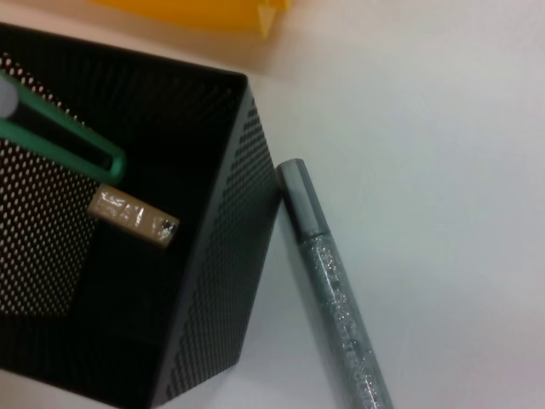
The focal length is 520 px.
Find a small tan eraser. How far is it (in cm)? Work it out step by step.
Position in the image: (120, 209)
Endpoints: (93, 197), (173, 235)
Apparent size = sqrt((173 - 93)^2 + (235 - 197)^2) = 89 px
Real size: about 3.1 cm
Distance from the camera = focal length * real size / apparent size = 520 * 3.1 / 89 = 18.1 cm
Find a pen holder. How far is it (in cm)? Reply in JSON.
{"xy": [150, 319], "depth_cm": 20.6}
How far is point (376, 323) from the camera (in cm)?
19.9
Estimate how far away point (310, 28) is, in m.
0.228
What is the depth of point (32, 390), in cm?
20.7
